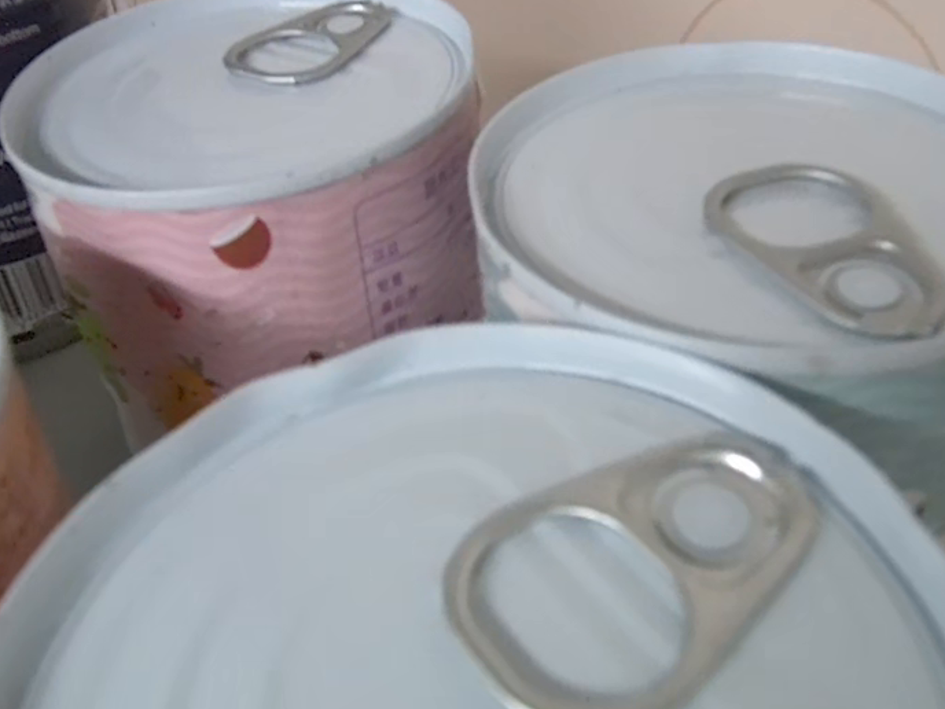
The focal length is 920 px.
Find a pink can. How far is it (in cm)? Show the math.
Pixel: (241, 140)
Edges: (55, 258), (476, 98)
Span in the image = sqrt((476 - 55)^2 + (258 - 98)^2) = 450 px
Real span: about 6.7 cm
Depth = focal length * real span / span in the image = 920 * 6.7 / 450 = 13.7 cm
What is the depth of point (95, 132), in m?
0.140
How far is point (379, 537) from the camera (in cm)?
7.5
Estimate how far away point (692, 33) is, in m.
0.330
